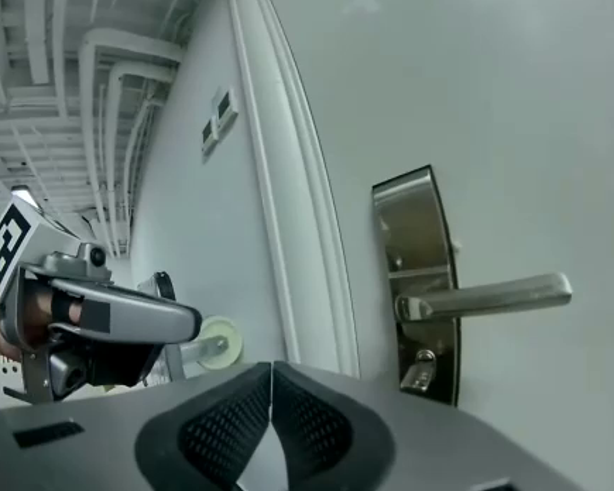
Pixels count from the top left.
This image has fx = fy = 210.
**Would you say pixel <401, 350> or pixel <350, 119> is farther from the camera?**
Pixel <350, 119>

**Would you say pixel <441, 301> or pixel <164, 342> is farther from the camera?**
Pixel <441, 301>

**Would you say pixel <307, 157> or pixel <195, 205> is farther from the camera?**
Pixel <195, 205>

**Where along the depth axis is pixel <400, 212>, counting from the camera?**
225 mm

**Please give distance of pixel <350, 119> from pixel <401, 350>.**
291 mm

